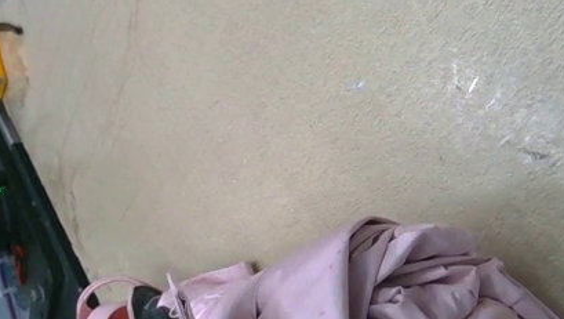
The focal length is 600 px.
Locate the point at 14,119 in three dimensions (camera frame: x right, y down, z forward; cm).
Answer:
(-21.2, -3.2, 46.3)

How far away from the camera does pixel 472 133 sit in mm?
143

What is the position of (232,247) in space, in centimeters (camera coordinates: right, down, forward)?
(-2.0, 3.5, 23.2)

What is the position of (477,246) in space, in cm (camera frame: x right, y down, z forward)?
(4.6, 2.1, 14.4)

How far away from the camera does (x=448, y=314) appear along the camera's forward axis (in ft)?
0.409

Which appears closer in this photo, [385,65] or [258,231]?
[385,65]

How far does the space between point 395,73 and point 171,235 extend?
5.92 inches

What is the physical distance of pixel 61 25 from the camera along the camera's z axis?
35.1 centimetres

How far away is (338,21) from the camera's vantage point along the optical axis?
0.566 feet

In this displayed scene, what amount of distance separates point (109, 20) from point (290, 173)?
0.149 meters

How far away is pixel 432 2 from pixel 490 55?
0.067ft

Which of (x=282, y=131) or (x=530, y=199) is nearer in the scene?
(x=530, y=199)

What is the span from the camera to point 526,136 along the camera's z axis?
0.434 feet

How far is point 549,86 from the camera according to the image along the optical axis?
0.128 m

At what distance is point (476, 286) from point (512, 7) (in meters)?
0.059

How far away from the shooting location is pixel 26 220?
1.415ft

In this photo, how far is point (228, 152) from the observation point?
22.6 centimetres

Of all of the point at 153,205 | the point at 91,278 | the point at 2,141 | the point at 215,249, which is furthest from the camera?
the point at 2,141

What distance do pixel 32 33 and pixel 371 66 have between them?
306 mm

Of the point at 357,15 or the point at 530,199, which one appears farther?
the point at 357,15

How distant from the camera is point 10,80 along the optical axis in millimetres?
456

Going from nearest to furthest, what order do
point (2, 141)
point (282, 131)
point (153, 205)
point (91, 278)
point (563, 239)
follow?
point (563, 239) < point (282, 131) < point (153, 205) < point (91, 278) < point (2, 141)

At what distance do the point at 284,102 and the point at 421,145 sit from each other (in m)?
0.055
